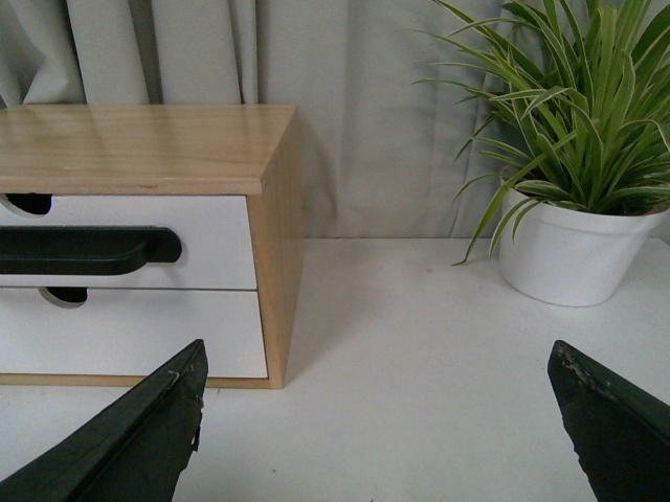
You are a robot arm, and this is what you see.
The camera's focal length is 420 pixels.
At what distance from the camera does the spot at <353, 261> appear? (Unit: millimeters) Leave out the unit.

602

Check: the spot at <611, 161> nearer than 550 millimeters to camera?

yes

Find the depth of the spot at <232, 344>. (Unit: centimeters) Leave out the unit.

36.3

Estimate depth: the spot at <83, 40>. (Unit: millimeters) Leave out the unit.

491

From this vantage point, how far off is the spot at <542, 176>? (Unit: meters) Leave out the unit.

0.493

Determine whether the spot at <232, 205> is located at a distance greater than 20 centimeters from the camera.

yes

